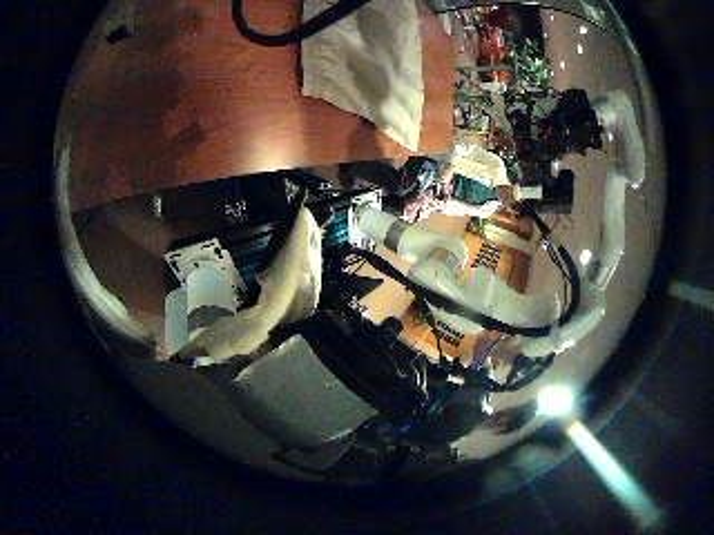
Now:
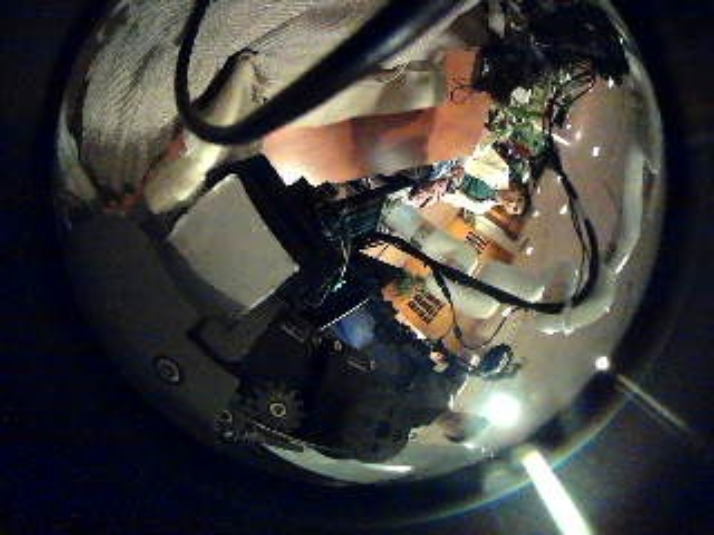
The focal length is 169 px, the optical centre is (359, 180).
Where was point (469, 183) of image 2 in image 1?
[462, 186]
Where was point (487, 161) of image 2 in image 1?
[477, 159]
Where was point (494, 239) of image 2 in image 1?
[507, 244]
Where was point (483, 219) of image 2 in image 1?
[490, 227]
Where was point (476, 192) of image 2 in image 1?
[473, 196]
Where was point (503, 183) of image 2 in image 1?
[499, 179]
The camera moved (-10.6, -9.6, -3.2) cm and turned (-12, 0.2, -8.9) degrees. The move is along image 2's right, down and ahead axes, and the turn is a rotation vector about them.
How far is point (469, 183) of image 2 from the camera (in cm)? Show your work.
Match in image 1: (462, 186)
Lens distortion: too large to triangulate
Estimated depth ≈ 115.6 cm
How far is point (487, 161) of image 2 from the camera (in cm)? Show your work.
Match in image 1: (477, 159)
Lens distortion: too large to triangulate
Estimated depth ≈ 104.9 cm
